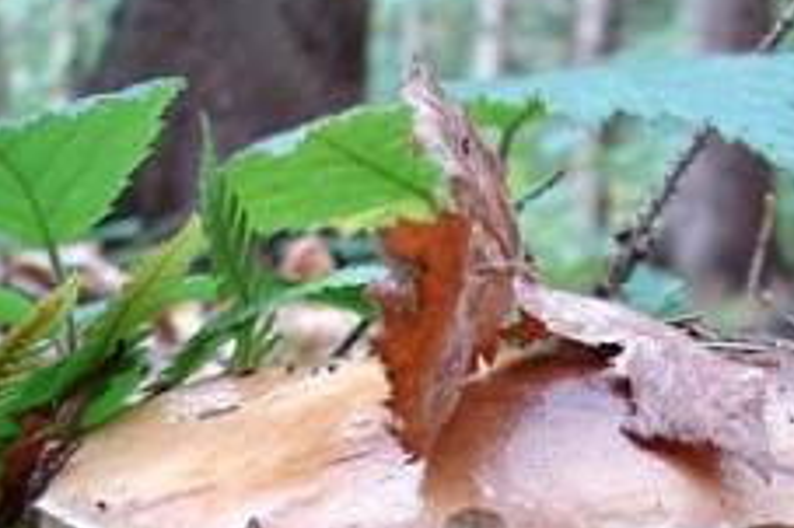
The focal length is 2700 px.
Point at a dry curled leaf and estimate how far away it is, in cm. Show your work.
Position in the image: (445, 270)
Opposite edges: (424, 452), (463, 113)
Size in pixels = sqrt((463 - 424)^2 + (452 - 113)^2) = 341 px
Physical size: about 3.9 cm
Distance = focal length * physical size / size in pixels = 2700 * 3.9 / 341 = 30.9 cm
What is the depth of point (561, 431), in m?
0.313
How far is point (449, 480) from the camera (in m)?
0.305
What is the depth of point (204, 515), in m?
0.313
